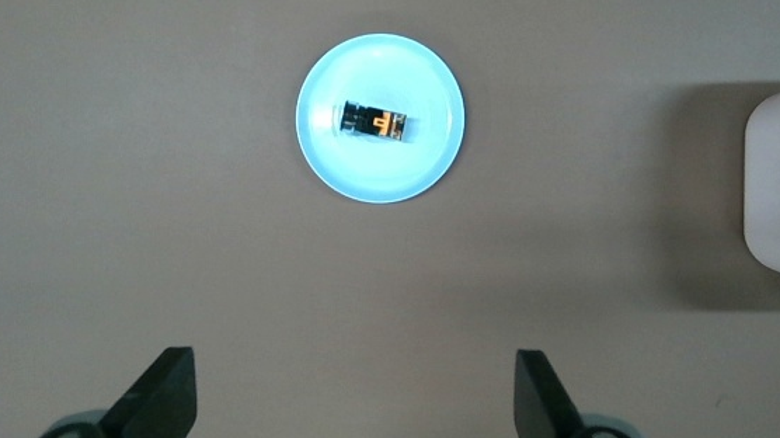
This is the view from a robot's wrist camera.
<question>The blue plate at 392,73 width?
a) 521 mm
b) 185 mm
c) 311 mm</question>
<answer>b)</answer>
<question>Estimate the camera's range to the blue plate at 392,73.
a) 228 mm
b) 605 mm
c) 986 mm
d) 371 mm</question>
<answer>b)</answer>
